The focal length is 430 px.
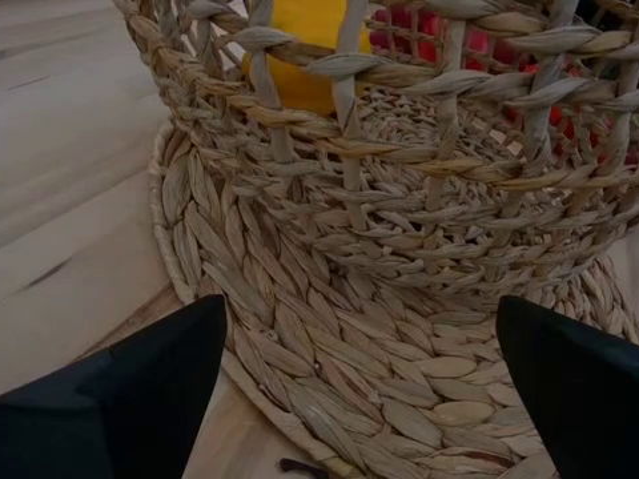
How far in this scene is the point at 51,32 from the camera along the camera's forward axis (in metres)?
0.287

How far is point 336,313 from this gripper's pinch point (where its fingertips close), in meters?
0.108

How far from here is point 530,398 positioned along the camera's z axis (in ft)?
0.299

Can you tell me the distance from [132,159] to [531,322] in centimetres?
22.3

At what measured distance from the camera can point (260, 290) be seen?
209 millimetres

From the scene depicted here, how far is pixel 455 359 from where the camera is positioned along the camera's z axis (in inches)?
8.68

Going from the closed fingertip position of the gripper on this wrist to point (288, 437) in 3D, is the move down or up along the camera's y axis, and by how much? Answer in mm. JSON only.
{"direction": "down", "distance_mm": 59}

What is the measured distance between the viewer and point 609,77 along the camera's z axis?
0.117 m

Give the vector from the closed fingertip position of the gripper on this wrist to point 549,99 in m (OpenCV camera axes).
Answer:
(0.049, -0.058, 0.004)

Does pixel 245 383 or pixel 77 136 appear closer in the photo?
pixel 245 383

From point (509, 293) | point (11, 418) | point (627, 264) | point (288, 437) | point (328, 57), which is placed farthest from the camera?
point (627, 264)

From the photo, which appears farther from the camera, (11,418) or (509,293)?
(509,293)

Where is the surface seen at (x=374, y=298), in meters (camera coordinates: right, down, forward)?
(0.030, 0.032, 0.231)

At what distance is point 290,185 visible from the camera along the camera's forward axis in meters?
0.177

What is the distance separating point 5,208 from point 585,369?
0.226 meters

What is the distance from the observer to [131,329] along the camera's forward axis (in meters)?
0.182

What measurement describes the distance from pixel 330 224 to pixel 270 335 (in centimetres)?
5.9

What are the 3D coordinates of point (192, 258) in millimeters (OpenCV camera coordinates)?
(-61, 9, 208)

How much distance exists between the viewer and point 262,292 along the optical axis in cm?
20.9

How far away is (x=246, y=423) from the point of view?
17.4 centimetres

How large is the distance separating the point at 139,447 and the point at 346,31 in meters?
0.108

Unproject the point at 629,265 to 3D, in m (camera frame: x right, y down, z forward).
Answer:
(0.305, 0.026, 0.413)

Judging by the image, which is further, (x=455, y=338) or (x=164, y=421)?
(x=455, y=338)

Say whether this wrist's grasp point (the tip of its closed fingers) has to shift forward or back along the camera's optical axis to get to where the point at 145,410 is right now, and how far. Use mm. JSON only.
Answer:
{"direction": "back", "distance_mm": 40}

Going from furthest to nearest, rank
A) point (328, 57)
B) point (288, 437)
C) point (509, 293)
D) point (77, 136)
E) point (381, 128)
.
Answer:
1. point (381, 128)
2. point (77, 136)
3. point (509, 293)
4. point (288, 437)
5. point (328, 57)

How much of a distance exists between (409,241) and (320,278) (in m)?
0.069

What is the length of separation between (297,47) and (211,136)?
7.5 centimetres
